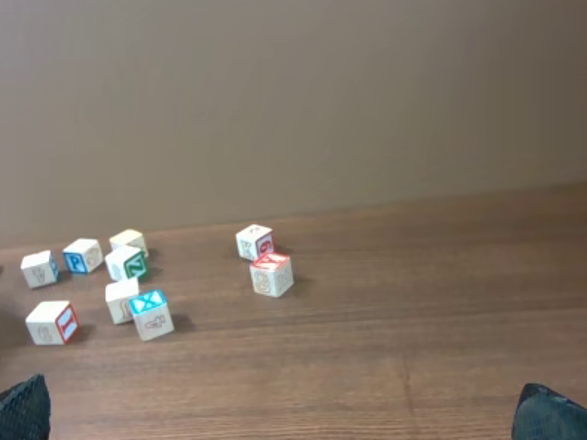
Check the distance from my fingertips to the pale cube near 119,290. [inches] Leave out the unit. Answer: 15.7
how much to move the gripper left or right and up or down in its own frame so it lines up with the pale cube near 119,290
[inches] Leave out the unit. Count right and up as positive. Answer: [-6.2, -6.8]
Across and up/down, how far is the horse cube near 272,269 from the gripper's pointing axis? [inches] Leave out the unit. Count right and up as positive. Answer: [-0.4, -6.1]
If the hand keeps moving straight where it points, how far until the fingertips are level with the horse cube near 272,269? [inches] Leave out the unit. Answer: 13.0
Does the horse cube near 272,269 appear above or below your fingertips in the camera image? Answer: above
